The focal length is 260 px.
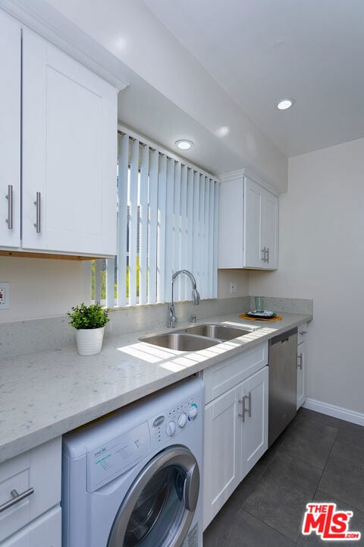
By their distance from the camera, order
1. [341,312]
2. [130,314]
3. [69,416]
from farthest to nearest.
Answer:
1. [341,312]
2. [130,314]
3. [69,416]

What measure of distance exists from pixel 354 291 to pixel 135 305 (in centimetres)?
198

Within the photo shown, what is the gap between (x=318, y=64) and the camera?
5.15 feet

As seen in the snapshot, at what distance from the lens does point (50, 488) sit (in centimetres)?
69

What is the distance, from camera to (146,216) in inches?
68.6

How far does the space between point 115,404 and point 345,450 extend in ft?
6.73

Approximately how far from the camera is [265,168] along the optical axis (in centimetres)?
230

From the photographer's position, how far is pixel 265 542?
1272mm

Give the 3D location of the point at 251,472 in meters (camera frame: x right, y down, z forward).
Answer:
(0.46, 1.32, 1.73)

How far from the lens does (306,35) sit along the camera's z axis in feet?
4.54

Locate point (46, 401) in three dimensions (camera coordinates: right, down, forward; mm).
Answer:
(-405, 383, 782)

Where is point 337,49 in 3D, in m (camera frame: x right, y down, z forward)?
(0.87, -1.25, 1.46)

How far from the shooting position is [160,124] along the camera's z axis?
61.6 inches

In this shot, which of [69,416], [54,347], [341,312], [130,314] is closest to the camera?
[69,416]

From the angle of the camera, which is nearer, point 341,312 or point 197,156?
point 197,156

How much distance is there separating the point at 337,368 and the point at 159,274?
193 cm

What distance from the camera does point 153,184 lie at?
1.78 m

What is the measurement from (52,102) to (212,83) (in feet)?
3.57

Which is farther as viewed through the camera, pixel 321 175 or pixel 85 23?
pixel 321 175

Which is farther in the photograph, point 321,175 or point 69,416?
point 321,175

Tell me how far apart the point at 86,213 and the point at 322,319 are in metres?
2.38

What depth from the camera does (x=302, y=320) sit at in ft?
7.73

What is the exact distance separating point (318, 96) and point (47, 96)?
180 cm
